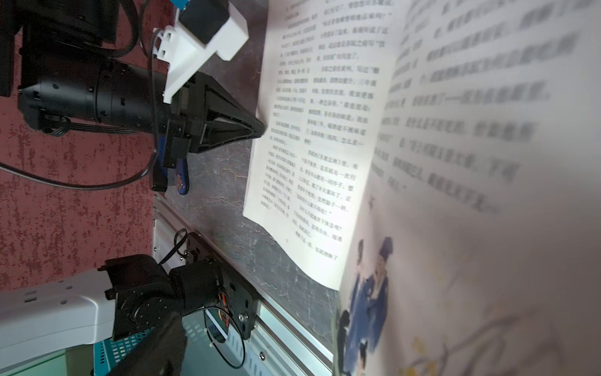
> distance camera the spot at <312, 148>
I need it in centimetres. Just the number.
24.6
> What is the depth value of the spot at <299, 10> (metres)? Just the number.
0.256
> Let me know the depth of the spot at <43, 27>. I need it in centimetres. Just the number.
18.9
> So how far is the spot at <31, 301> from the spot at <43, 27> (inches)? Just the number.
9.2
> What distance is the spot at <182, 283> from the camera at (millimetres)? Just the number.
341
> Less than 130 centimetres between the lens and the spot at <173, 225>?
yes
